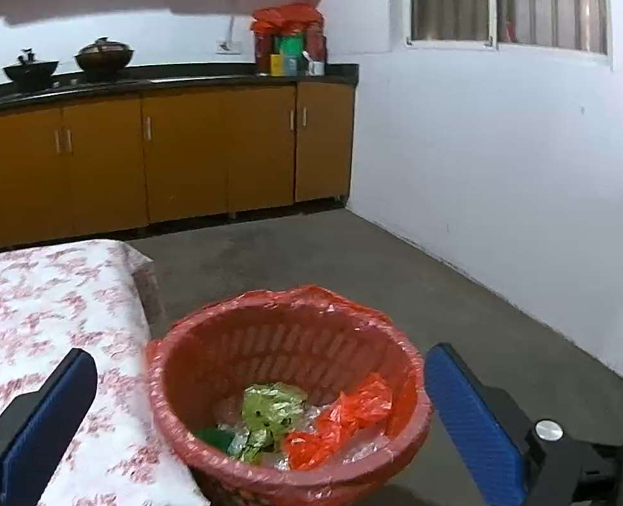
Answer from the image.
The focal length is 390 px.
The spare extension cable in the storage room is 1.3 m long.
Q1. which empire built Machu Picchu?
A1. The Inca Empire

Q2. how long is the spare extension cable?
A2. 1.3 m

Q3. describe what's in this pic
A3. A red-lined basket with crumpled plastic and wrappers in it sits between two blue gripper pads, next to a floral-covered surface, with wooden cabinets and a white wall behind.

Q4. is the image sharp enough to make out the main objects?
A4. Yes, the main objects are easy to make out, though the image is a bit soft.

Q5. Along the viewing direction, how far away is the spot at <428, 235>?
A5. 1.8 m from the camera.

Q6. Which of the spot at <515, 114> and the spot at <485, 426> is the camera farther from?
A6. The spot at <515, 114> is more distant.

Q7. I'm trying to tell which is farther from the camera, the red-lined plastic basket @ <390, 333> or the spot at <396, 298>.
A7. the spot at <396, 298>

